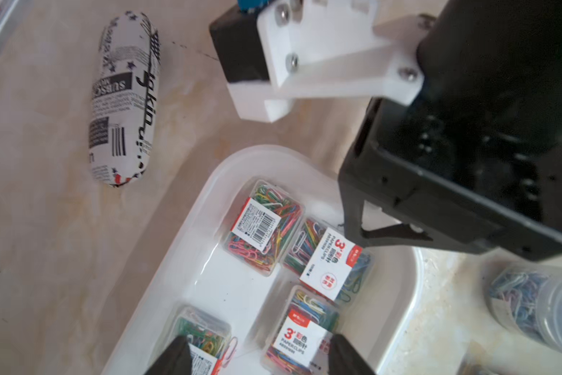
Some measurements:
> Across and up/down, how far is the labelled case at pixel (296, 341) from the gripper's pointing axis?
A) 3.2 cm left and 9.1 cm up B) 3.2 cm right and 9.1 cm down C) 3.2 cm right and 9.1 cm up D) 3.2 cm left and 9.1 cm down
B) 3.2 cm right and 9.1 cm down
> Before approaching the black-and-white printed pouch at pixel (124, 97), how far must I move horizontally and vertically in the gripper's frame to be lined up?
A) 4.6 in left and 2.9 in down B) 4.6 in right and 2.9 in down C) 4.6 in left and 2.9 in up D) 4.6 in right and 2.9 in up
C) 4.6 in left and 2.9 in up
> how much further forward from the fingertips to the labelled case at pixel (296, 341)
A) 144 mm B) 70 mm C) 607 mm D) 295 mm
B) 70 mm
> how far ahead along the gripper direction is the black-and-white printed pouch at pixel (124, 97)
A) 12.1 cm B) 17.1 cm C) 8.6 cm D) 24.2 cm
B) 17.1 cm
